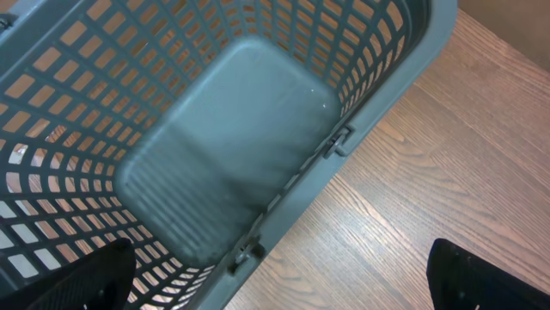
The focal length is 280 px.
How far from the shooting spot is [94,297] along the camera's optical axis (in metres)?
0.076

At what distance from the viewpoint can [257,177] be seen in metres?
0.457

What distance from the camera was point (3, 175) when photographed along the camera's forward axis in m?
0.286

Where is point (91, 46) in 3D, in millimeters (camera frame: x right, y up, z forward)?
(-207, 123, 308)

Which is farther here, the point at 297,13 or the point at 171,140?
the point at 171,140

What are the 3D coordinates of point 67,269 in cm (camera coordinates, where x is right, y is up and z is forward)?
(-5.2, -2.8, 6.8)

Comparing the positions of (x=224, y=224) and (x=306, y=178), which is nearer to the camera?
(x=306, y=178)

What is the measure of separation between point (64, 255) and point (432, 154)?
522mm

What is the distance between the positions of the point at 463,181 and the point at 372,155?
0.151 m

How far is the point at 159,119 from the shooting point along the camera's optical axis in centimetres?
46.6

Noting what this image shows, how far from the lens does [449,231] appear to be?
44.0 cm

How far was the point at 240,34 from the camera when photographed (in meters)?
0.474

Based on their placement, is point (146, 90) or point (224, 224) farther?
point (224, 224)

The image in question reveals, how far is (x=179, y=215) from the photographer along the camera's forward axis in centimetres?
45.2

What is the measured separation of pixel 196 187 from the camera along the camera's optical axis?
0.458 metres

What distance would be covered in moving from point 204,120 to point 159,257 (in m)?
0.224

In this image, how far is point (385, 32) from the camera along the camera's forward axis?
0.909 feet

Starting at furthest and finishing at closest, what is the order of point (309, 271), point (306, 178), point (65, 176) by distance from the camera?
point (309, 271)
point (65, 176)
point (306, 178)

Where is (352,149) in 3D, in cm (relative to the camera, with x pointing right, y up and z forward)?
(5.3, 0.5, 19.5)

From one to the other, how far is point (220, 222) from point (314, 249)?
0.158m

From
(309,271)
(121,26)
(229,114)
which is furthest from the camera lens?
(229,114)

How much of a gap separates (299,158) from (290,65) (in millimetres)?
161

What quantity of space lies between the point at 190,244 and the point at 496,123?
544mm
